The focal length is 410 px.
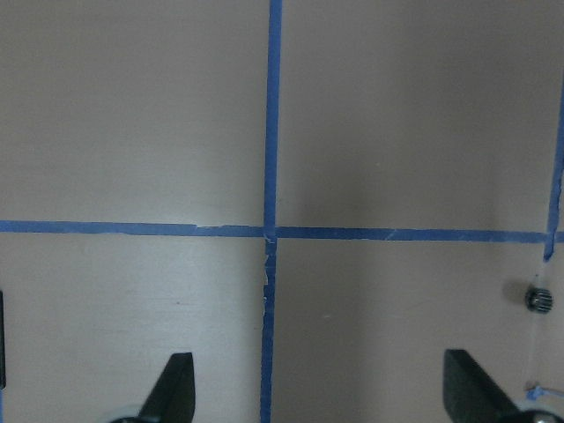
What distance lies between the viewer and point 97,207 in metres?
0.347

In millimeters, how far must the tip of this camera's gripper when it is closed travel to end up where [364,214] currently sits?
206

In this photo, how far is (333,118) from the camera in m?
0.340

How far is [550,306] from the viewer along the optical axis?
1.172 feet

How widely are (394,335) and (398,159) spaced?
15.5 centimetres

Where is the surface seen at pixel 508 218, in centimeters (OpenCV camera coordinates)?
(19.3, 0.5, 35.2)

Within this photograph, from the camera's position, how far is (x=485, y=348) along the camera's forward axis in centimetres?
36.5

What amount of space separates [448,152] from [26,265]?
374mm

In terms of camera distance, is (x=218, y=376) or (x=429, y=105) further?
(x=218, y=376)

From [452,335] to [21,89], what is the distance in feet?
1.389

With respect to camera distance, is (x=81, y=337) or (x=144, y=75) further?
(x=81, y=337)

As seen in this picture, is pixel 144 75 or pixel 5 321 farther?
pixel 5 321

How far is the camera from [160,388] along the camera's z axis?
120 mm

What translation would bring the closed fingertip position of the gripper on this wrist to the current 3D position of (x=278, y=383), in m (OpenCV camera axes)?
(-0.017, 0.096, 0.207)

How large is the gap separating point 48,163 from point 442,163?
332mm

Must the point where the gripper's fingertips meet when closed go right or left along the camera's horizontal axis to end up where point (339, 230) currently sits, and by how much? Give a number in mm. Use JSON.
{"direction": "right", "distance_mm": 35}

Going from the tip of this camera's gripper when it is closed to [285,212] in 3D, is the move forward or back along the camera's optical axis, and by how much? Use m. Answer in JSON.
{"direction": "forward", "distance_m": 0.189}

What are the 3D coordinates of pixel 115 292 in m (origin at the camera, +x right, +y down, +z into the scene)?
(-0.147, 0.069, 0.356)

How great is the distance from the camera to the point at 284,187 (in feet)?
1.137

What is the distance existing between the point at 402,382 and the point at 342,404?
0.057 meters

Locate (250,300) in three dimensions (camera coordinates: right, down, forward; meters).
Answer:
(-0.029, 0.076, 0.358)

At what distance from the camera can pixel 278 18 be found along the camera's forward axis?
1.085ft

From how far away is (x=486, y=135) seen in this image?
34.3cm

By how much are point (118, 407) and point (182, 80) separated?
11.58 inches

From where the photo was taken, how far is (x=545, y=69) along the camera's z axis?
0.337m
